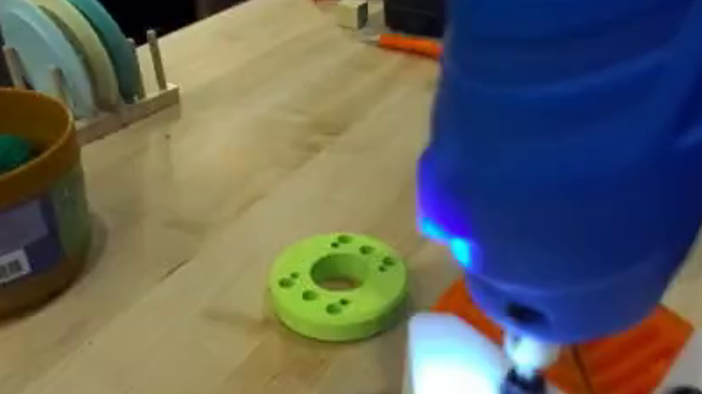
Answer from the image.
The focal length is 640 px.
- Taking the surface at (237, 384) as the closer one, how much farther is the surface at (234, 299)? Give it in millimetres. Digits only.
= 60
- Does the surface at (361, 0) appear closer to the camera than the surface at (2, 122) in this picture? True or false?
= False
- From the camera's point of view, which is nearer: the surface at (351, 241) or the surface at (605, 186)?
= surface at (605, 186)
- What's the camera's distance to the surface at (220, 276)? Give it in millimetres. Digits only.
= 441
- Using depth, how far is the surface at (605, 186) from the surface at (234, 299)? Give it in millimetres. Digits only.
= 364
